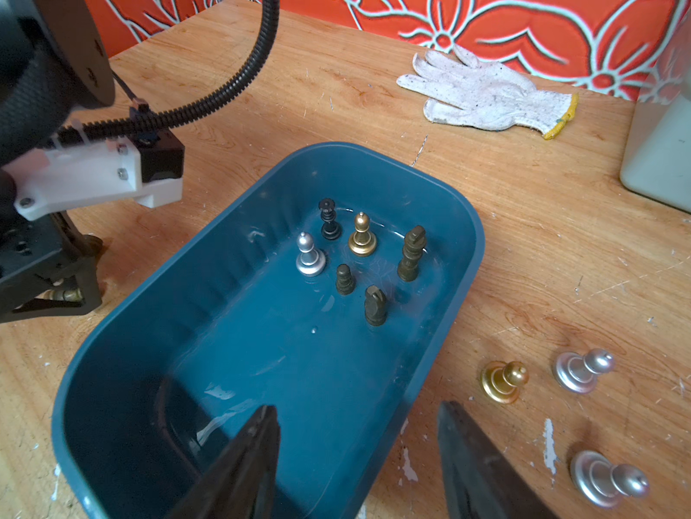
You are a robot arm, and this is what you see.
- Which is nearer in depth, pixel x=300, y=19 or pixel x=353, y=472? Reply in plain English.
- Pixel x=353, y=472 is nearer the lens.
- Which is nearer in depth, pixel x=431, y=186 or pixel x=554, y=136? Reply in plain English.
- Pixel x=431, y=186 is nearer the lens.
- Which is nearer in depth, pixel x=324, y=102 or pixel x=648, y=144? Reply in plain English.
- Pixel x=648, y=144 is nearer the lens.
